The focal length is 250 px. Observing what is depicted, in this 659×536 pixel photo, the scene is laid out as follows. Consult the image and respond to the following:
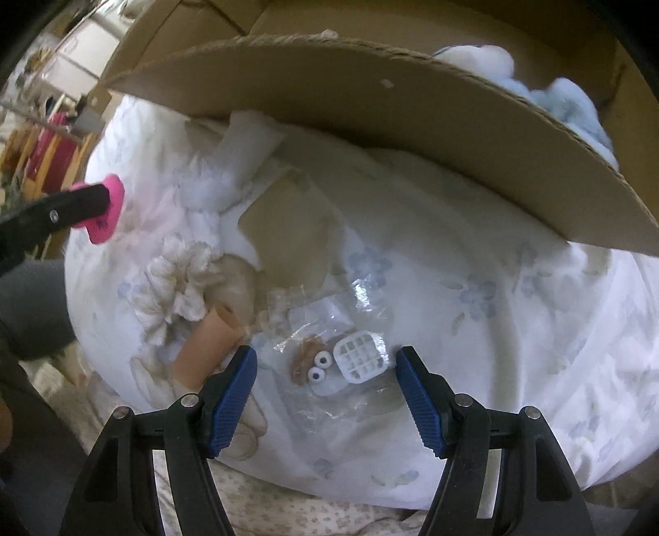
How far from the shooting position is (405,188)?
4.40 inches

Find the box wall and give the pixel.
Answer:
(371,107)

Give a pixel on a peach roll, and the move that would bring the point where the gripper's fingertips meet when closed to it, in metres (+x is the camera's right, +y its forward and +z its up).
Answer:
[206, 346], offset (-0.064, -0.010, 0.005)

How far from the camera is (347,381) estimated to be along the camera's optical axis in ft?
0.38

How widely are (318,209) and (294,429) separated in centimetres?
11.6

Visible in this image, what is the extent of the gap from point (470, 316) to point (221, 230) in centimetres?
14.1

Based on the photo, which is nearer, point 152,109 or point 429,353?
point 429,353

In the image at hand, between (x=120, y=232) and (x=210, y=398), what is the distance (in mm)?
170

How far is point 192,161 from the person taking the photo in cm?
14.0

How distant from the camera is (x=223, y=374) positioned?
0.297ft

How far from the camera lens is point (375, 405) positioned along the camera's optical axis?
114 mm

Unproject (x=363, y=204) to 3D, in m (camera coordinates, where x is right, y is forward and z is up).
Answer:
(0.018, 0.118, 0.039)

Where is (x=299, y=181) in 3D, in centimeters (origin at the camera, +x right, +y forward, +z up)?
(-1.5, 12.3, 5.4)

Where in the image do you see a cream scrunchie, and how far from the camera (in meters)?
(177, 285), 0.115 meters

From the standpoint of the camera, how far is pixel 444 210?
0.362ft

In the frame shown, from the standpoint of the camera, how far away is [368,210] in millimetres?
118

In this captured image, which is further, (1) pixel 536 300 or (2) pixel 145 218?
(2) pixel 145 218

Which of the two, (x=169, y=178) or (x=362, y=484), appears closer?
(x=362, y=484)

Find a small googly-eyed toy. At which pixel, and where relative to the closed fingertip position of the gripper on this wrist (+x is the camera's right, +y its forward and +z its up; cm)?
(334, 363), offset (0.2, -1.1, -0.1)

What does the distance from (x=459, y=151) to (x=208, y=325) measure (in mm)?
141

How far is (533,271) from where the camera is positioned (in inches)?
4.09
